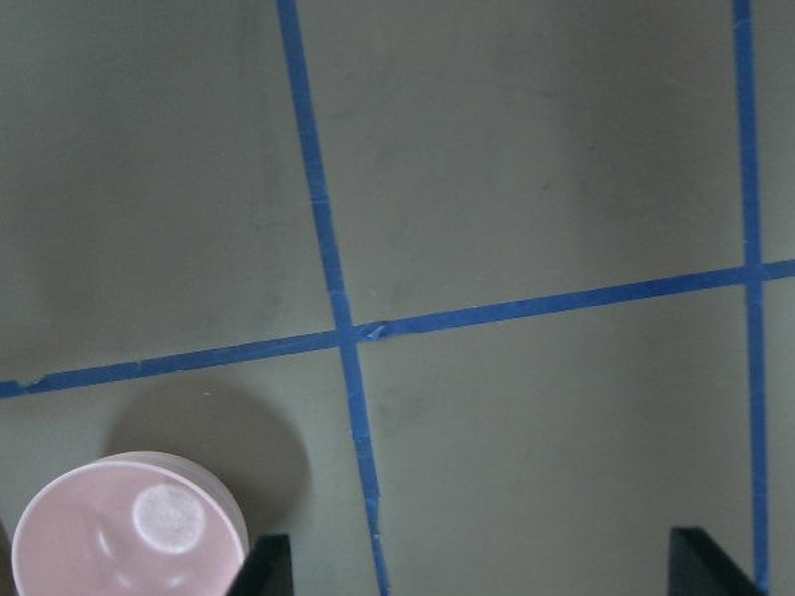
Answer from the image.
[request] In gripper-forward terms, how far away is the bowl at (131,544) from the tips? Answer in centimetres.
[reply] 20.6cm
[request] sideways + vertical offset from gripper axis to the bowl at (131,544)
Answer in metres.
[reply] left: 0.196m, down: 0.100m
